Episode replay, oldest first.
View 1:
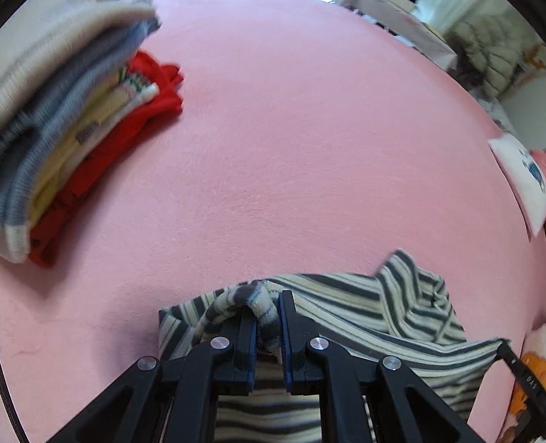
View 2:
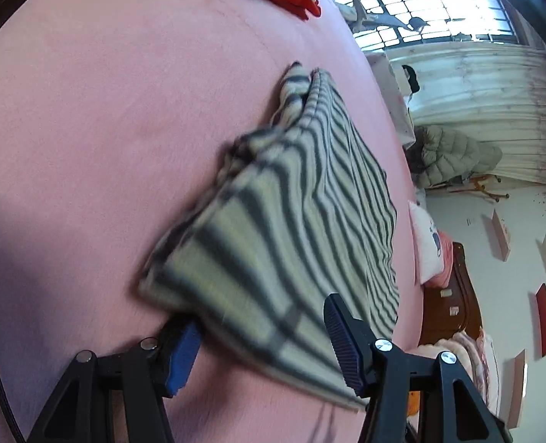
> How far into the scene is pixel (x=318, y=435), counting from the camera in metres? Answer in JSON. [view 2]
{"result_m": 0.172}
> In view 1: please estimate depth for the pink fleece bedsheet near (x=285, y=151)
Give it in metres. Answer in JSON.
{"result_m": 0.253}
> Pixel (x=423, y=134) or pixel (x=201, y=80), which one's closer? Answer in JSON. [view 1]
{"result": "pixel (x=201, y=80)"}
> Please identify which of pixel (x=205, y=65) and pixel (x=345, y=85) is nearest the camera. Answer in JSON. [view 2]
{"result": "pixel (x=205, y=65)"}
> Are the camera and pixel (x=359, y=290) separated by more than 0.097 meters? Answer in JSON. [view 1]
{"result": true}
